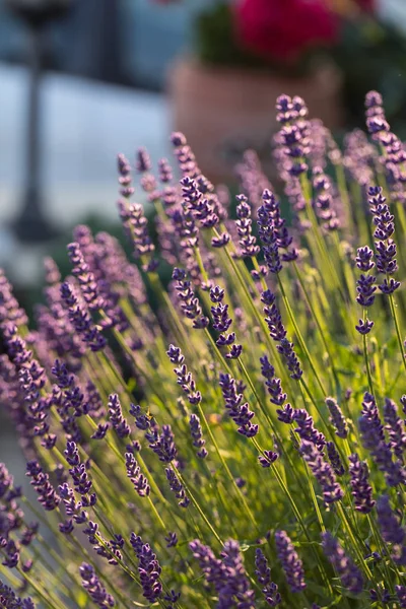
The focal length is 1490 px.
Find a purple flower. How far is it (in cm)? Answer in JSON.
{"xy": [384, 240], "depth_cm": 79.7}
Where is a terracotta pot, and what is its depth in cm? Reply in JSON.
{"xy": [242, 109], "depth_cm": 298.6}
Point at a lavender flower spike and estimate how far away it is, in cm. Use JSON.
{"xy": [322, 472], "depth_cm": 75.0}
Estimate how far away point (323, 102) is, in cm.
298.9
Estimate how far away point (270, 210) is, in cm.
84.0
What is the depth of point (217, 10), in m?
3.241
